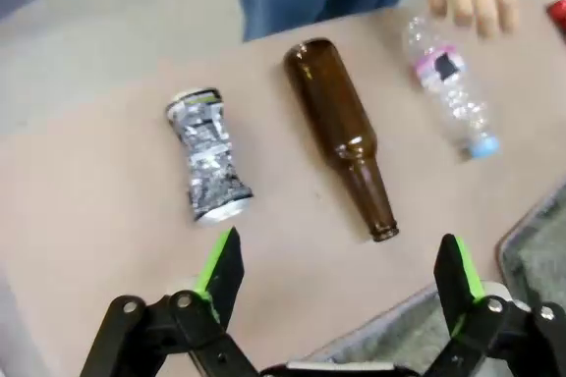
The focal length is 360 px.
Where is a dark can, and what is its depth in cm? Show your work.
Location: (208, 155)
Edge pixels: (191, 91), (227, 218)
Span in the image = √((227 − 191)² + (218 − 91)²) = 132 px
Real span ≈ 11.0 cm
Depth = focal length × real span / span in the image = 360 × 11.0 / 132 = 30.0 cm
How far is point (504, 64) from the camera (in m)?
0.450
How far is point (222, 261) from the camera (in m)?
0.124
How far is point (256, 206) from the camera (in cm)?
32.3
